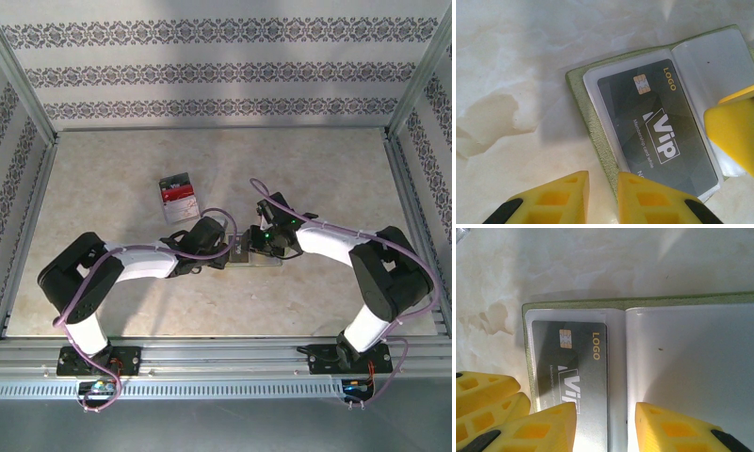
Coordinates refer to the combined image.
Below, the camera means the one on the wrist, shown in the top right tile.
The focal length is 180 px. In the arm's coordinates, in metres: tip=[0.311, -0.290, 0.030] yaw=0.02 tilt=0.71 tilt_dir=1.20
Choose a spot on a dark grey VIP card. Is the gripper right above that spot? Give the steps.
Dark grey VIP card: at (660, 135)
Going straight down, the gripper lands at: (595, 176)
Offset right in the picture ≈ 0.036 m
Offset up in the picture ≈ 0.024 m
Picture right, in the arm's axes = (cos(yaw), sin(yaw)) = (cos(0.02), sin(0.02)) = (1.000, 0.020)
Picture up, in the arm's axes = (-sin(yaw), cos(yaw)) = (-0.020, 1.000)
Move = offset right * picture right + offset up * picture up = 0.036 * (1.000, 0.020) + 0.024 * (-0.020, 1.000) = (0.036, 0.025) m
New position = tip + move = (0.311, -0.290) + (0.036, 0.025) = (0.347, -0.265) m
Length of the move = sqrt(0.036^2 + 0.025^2) = 0.044 m
Lined up (within 0.02 m)? 0.044 >= 0.02, so no
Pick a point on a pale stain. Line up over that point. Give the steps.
Pale stain: at (492, 117)
Going straight down, the gripper lands at: (595, 176)
Offset right in the picture ≈ -0.057 m
Offset up in the picture ≈ 0.032 m
Picture right, in the arm's axes = (cos(yaw), sin(yaw)) = (cos(0.02), sin(0.02)) = (1.000, 0.020)
Picture up, in the arm's axes = (-sin(yaw), cos(yaw)) = (-0.020, 1.000)
Move = offset right * picture right + offset up * picture up = -0.057 * (1.000, 0.020) + 0.032 * (-0.020, 1.000) = (-0.058, 0.031) m
New position = tip + move = (0.311, -0.290) + (-0.058, 0.031) = (0.253, -0.259) m
Length of the move = sqrt((-0.058)^2 + 0.031^2) = 0.066 m
Already lined up (within 0.02 m)? 0.066 >= 0.02, so no
